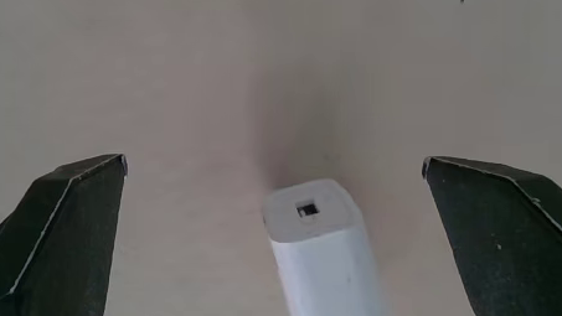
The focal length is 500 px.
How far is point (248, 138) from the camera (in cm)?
13.7
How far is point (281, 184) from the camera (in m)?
0.138
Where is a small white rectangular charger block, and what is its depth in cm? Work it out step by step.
Location: (323, 285)
Edge pixels: (286, 305), (378, 280)
Size in the image = sqrt((378 - 286)^2 + (305 - 280)^2) = 95 px
Real size: about 2.3 cm
Distance = focal length * real size / size in the image = 500 * 2.3 / 95 = 12.1 cm
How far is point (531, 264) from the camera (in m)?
0.072
